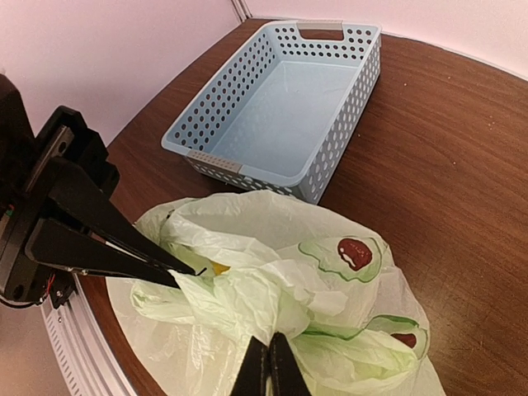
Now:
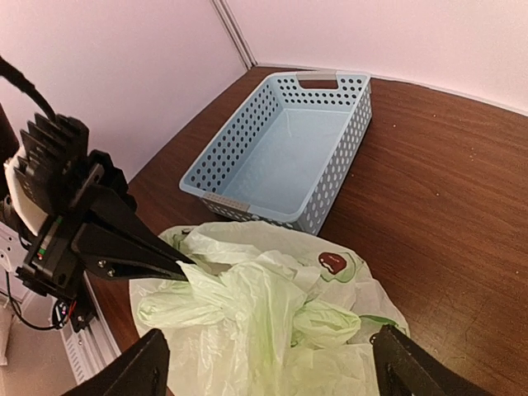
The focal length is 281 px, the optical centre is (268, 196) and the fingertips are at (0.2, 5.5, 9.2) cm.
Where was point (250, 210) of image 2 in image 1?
[242, 171]
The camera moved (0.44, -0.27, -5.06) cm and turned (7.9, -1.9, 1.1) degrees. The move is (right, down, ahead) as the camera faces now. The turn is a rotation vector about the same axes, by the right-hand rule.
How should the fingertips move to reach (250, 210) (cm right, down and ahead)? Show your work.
In image 1: (242, 171)
Lens distortion: small
Corrected for the turn = (242, 171) rotated by (-7.9, 1.9, -1.1) degrees = (251, 210)
Disparity in x = 251 - 250 = 1 px, too small to triangulate
Estimated depth: about 32.1 cm
Right of the camera = (x - centre x) * depth / focal length = (250 - 268) * 32.1 / 281 = -2.1 cm
Down from the camera = (y - centre y) * depth / focal length = (210 - 196) * 32.1 / 281 = 1.6 cm
Offset = (right, down, depth) - fingertips = (-2.1, 1.6, 32.1) - (0.2, 5.5, 9.2) = (-2.3, -3.9, 22.9) cm
Between the fingers? no
